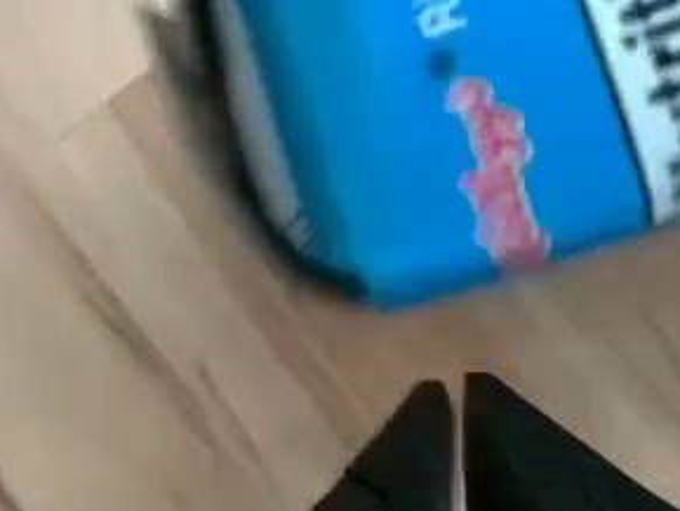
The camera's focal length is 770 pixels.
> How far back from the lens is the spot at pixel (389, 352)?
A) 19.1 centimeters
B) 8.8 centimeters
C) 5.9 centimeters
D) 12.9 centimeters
D
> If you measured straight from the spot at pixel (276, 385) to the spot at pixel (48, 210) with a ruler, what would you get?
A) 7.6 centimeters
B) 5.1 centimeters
B
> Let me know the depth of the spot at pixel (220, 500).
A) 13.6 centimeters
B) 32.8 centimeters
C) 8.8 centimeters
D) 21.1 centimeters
A
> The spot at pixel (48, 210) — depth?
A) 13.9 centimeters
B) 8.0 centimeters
A
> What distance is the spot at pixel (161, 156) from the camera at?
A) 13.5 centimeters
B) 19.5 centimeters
A
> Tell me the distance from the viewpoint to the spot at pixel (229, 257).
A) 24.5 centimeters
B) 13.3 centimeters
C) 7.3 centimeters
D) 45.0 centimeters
B
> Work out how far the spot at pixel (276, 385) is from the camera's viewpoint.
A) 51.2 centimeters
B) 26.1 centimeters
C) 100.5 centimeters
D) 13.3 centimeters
D
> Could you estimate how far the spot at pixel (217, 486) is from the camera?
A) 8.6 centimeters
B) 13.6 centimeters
B
